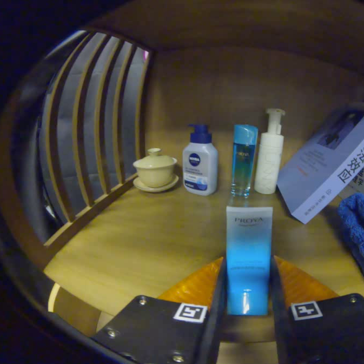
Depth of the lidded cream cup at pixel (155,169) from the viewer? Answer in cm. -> about 30.9 centimetres
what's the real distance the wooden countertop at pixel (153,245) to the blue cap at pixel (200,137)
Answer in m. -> about 0.196 metres
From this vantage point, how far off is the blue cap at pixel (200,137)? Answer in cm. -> about 28.0 centimetres
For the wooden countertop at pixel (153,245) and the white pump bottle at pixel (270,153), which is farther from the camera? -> the white pump bottle
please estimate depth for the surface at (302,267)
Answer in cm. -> about 12.7 centimetres
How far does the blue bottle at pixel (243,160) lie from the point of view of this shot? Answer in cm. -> about 28.1 centimetres
